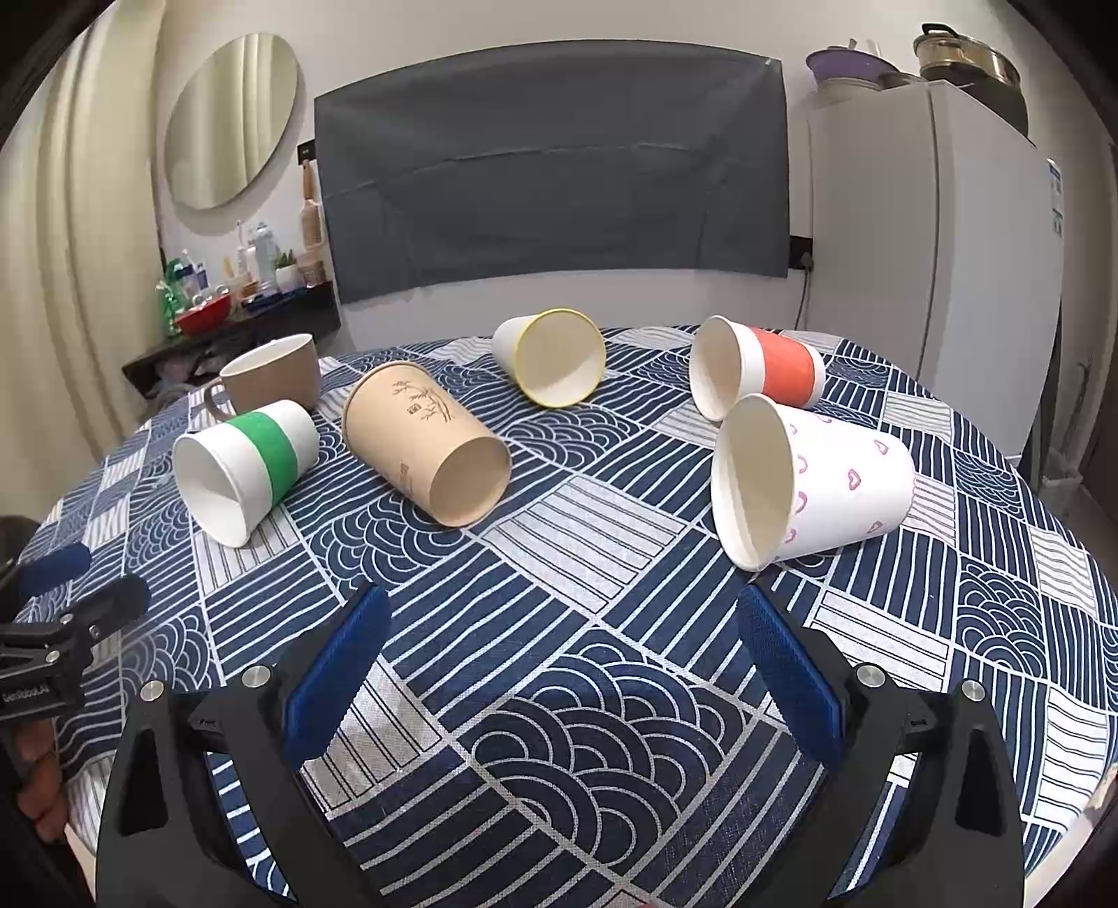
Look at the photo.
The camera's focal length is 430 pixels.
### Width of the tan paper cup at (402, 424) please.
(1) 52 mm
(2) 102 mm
(1)

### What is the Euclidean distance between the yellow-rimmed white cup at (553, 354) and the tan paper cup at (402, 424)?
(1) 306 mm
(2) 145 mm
(2)

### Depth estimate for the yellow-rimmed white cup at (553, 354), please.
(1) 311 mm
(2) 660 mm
(1)

